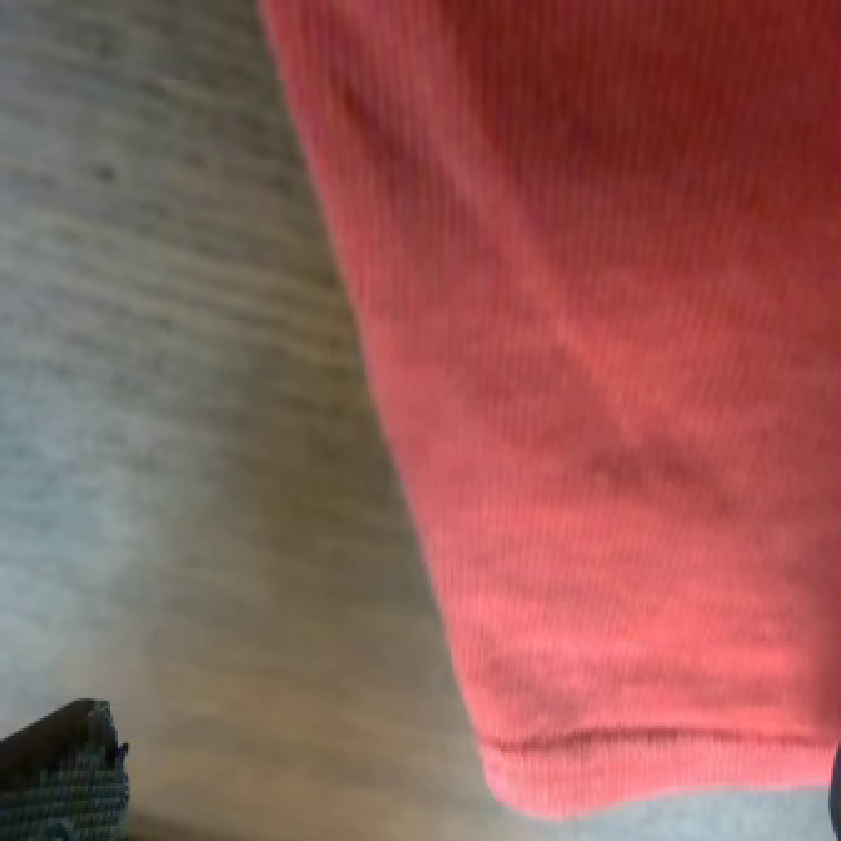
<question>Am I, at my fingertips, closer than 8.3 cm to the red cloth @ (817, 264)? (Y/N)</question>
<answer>Y</answer>
